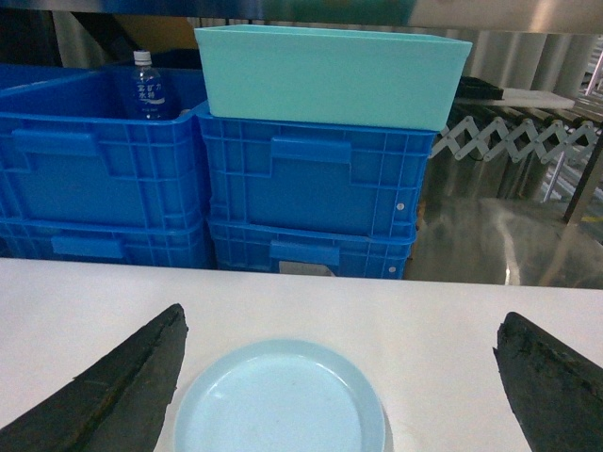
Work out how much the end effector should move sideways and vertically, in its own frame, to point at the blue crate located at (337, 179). right: 0.027 m; down: 0.125 m
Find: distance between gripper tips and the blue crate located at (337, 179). 0.431 m
